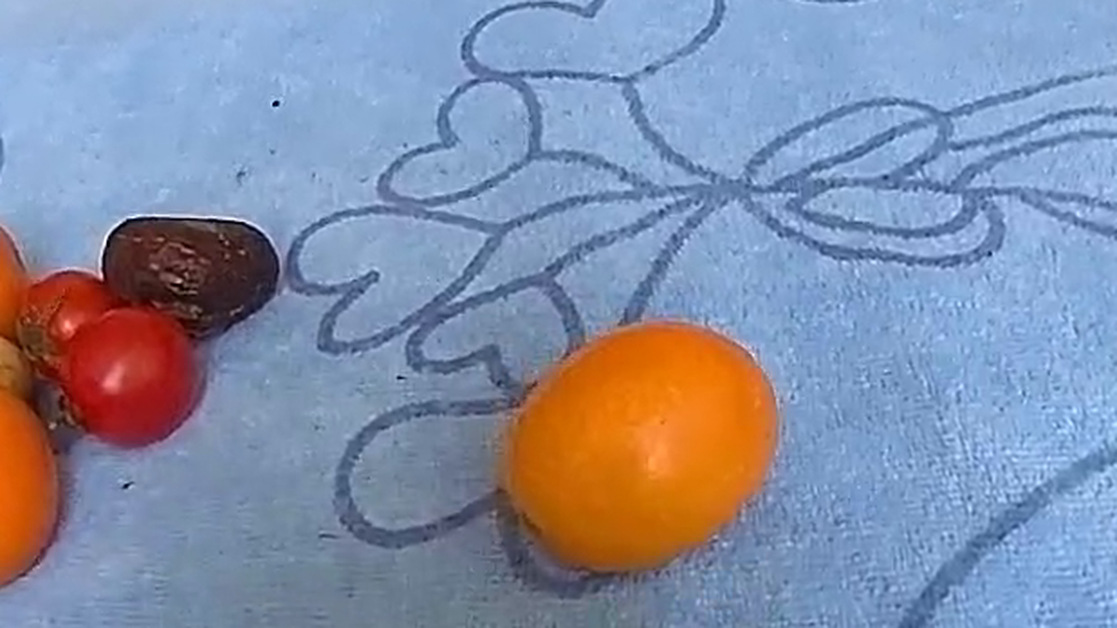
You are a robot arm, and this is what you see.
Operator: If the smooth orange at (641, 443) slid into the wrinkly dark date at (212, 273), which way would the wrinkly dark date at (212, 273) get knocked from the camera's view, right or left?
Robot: Left.
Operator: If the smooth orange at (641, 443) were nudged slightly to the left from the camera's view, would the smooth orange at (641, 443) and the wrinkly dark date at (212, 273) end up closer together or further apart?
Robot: Closer together.
